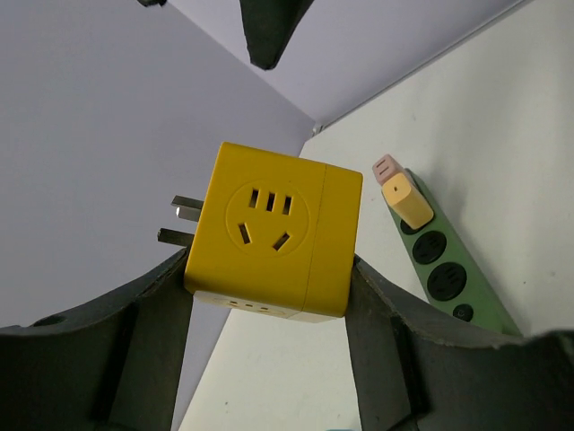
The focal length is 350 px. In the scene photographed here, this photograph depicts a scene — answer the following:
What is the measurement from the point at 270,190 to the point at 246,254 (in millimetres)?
25

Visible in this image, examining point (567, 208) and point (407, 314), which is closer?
point (407, 314)

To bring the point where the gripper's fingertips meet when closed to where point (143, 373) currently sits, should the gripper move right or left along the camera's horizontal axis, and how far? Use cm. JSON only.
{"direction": "left", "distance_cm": 3.1}

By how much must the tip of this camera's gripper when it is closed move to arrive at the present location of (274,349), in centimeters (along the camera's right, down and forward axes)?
(-1.0, 17.3, 35.8)

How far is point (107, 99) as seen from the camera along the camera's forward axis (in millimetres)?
642

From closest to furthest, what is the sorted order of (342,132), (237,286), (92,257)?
1. (237,286)
2. (92,257)
3. (342,132)

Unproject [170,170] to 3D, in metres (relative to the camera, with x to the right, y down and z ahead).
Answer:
(-0.225, -0.093, 0.685)

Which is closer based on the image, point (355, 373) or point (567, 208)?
point (355, 373)

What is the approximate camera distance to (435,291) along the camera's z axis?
0.30 m

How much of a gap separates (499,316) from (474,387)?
0.789 feet

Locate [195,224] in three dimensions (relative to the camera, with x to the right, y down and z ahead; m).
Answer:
(-0.176, 0.014, 0.687)

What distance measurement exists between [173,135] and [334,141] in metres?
0.33

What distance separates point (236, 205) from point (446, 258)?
10.03 inches

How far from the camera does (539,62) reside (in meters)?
0.39

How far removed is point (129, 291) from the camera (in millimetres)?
97

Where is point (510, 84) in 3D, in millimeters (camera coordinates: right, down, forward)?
(264, -156, 407)

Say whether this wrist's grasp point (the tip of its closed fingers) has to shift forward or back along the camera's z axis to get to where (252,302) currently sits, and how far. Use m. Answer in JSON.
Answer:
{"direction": "back", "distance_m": 0.029}

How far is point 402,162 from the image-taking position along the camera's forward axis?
0.50 meters

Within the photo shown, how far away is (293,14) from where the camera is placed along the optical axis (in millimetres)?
193

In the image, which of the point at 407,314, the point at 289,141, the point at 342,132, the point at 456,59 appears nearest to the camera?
the point at 407,314

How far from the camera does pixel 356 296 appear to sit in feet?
0.39

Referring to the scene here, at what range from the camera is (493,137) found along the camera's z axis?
1.263 feet

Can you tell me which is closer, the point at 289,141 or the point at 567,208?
the point at 567,208

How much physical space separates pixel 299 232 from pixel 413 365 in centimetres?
6.6

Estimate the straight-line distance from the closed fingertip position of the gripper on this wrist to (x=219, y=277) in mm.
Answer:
36

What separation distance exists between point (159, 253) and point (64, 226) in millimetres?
159

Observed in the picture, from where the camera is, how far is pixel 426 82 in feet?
1.85
